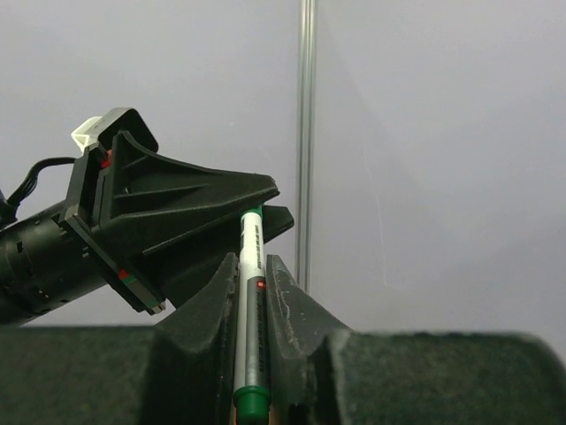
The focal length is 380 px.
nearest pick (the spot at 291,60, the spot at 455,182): spot at 455,182
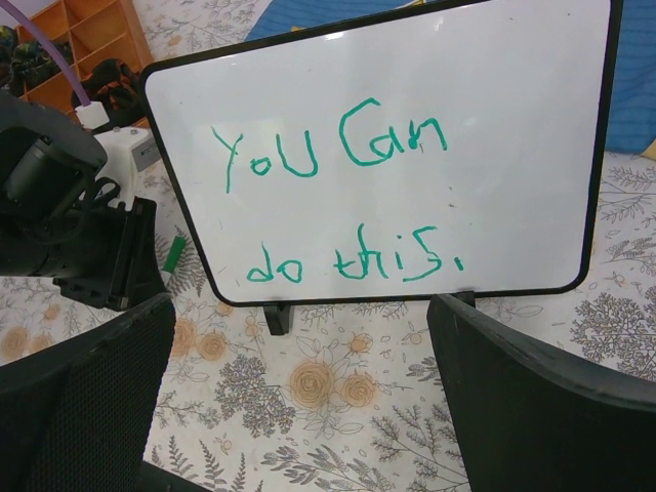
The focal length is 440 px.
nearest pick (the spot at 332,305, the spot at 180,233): spot at 332,305
